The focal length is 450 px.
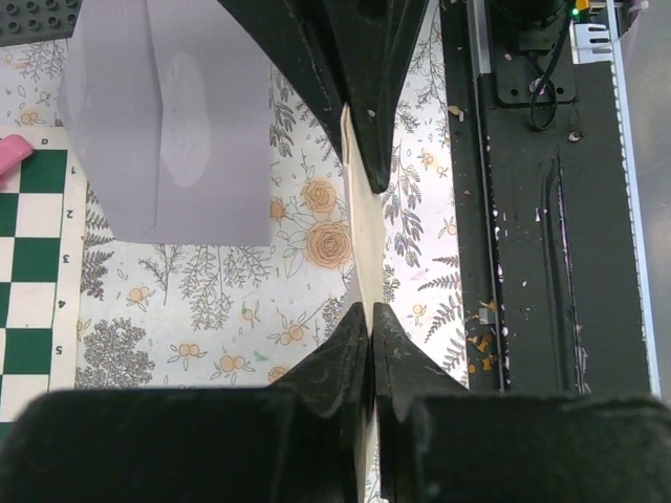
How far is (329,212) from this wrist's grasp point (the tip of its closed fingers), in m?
0.241

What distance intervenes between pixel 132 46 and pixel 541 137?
1.114ft

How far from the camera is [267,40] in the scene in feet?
0.397

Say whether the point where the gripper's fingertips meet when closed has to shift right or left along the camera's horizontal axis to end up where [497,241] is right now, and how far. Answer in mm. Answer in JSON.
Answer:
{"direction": "right", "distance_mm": 125}

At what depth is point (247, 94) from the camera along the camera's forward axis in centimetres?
36.5

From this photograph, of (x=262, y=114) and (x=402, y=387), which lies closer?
(x=402, y=387)

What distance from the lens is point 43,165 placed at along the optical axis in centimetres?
39.9

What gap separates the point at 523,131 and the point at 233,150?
0.246m

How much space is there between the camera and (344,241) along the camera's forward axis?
37.9cm

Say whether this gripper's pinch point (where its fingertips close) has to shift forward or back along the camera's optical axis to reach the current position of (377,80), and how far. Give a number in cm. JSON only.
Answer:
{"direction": "back", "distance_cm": 2.3}

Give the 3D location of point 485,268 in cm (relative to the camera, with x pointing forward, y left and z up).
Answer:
(38.5, -13.2, -1.5)

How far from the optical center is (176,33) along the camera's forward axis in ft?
1.170

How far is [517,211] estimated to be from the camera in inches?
14.62

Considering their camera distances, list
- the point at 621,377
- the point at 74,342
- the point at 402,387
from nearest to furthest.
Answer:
the point at 402,387, the point at 621,377, the point at 74,342

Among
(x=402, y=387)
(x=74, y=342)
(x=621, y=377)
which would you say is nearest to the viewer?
(x=402, y=387)

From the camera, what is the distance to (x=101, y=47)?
1.197 ft

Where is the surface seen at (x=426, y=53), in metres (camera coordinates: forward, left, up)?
(0.390, -0.080, 0.173)

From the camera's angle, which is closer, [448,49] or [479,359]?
[479,359]

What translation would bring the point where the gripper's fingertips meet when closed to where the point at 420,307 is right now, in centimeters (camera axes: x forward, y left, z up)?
(22.2, -5.9, -2.6)

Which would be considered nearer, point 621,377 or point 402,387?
point 402,387

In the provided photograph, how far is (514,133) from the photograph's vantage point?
378 mm

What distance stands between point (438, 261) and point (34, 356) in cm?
33.8

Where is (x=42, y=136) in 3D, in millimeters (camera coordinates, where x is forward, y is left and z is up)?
(402, 245, 97)

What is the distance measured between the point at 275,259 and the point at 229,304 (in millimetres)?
53

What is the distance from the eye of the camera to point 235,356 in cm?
37.6

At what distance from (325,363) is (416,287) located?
0.289 meters

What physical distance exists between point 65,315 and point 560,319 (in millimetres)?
408
